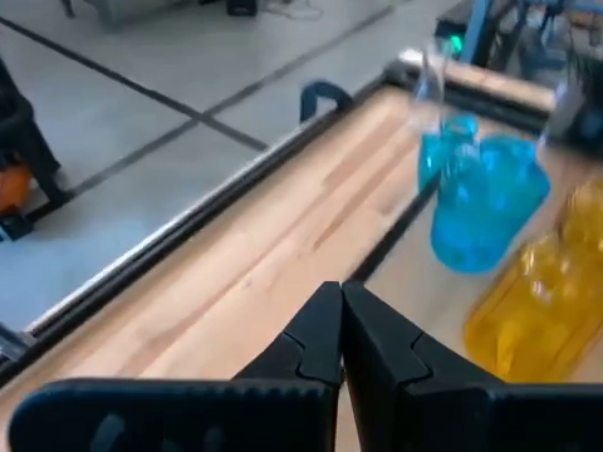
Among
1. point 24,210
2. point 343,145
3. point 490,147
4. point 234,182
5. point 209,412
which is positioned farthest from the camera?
point 24,210

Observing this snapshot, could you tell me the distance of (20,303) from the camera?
1446 millimetres

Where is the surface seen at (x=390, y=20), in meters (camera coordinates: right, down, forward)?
(0.756, -1.751, 3.454)

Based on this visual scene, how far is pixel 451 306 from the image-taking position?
29.0 centimetres

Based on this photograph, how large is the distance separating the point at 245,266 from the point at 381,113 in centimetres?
41.6

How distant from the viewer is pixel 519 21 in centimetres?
241.3

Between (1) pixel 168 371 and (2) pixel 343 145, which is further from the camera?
(2) pixel 343 145

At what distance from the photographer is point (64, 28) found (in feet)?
10.611

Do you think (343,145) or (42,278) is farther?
(42,278)

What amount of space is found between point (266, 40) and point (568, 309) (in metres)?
3.260

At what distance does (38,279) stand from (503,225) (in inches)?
66.67

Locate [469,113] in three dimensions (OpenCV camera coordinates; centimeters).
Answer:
(31.2, -20.9, 75.1)

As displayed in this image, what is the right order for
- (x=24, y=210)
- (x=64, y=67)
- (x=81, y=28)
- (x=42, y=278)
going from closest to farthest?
(x=42, y=278) → (x=24, y=210) → (x=64, y=67) → (x=81, y=28)

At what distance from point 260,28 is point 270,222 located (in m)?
3.167

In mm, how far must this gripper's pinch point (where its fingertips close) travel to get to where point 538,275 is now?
162

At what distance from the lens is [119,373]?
0.404m

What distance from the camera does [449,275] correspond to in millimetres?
309

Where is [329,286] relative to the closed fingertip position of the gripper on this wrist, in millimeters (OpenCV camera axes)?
(-5, -5, -9)

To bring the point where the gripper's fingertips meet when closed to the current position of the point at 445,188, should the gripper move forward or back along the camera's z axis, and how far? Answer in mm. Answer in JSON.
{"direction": "forward", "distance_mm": 167}

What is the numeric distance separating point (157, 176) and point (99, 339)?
1.637 metres

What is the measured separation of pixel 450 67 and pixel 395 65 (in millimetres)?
139

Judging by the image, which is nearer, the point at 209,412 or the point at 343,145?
the point at 209,412

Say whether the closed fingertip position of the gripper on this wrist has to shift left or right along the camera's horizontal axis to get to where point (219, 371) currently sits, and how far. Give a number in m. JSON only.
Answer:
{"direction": "left", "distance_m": 0.094}

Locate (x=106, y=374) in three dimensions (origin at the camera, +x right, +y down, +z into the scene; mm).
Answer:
(-194, 148, 402)

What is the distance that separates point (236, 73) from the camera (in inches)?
107.50

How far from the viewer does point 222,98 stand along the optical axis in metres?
2.483

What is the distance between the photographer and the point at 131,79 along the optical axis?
2647 mm
